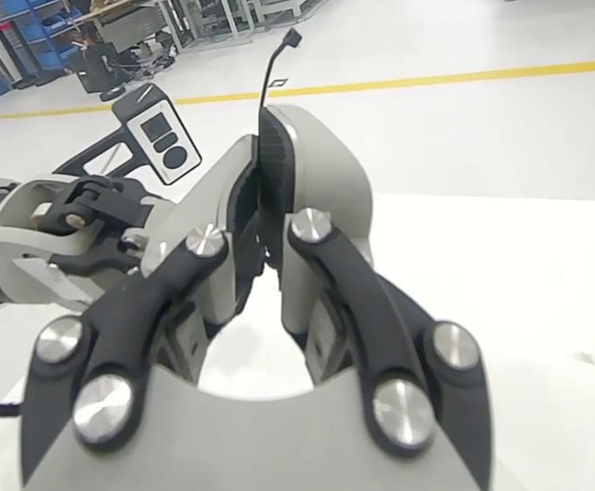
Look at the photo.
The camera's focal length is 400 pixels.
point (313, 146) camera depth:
0.11 m
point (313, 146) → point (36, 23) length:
5.28 m
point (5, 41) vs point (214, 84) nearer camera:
Point (214, 84)
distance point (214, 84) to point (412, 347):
3.10 m
